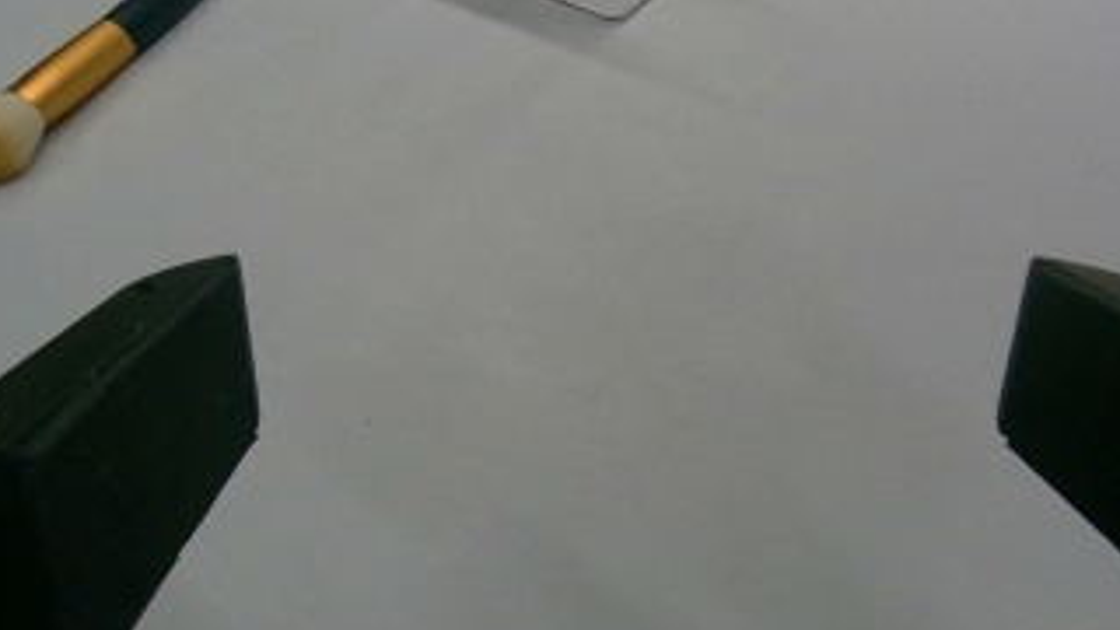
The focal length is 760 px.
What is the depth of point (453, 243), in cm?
23.0
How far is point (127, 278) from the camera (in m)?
0.227
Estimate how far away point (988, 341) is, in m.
0.201
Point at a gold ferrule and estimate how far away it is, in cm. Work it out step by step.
Pixel: (64, 78)
Edge pixels: (32, 103), (125, 34)
Size in the image = sqrt((125 - 32)^2 + (103 - 34)^2) = 116 px
Actual size: about 4.2 cm
Distance from the camera = focal length * actual size / size in the image = 760 * 4.2 / 116 = 27.5 cm
